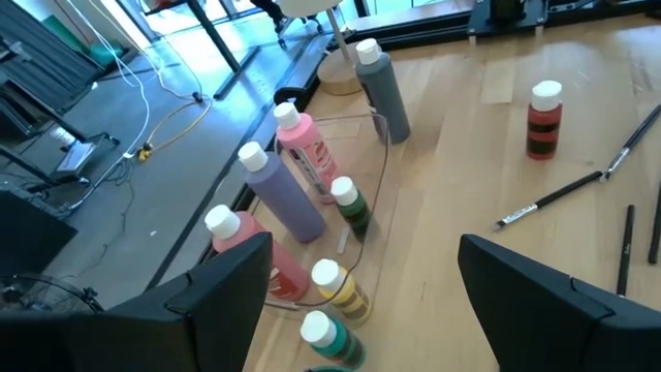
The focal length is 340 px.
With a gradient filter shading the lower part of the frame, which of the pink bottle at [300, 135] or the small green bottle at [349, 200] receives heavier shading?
the small green bottle
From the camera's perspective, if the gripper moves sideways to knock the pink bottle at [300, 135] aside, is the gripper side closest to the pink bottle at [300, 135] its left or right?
left
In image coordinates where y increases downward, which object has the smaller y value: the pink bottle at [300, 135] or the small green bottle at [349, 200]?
the pink bottle
